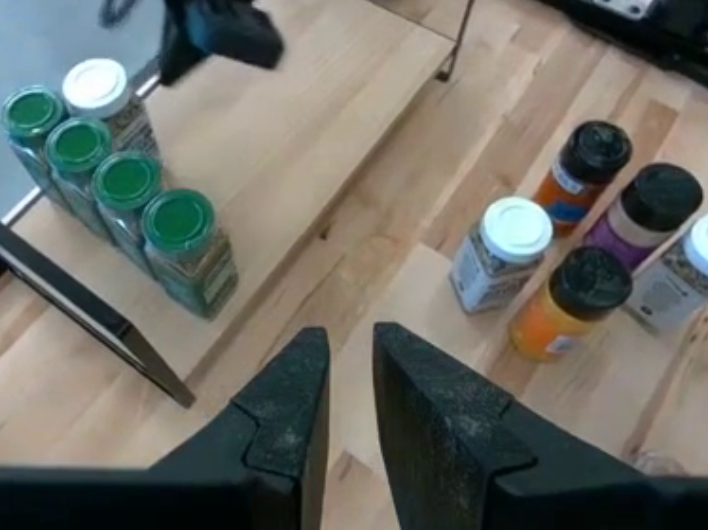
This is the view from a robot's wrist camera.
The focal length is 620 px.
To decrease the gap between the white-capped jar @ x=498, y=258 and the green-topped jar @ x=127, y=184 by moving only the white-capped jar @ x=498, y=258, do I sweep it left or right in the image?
Left
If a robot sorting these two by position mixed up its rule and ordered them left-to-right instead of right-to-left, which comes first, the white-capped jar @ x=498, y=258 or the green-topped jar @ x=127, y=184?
The green-topped jar
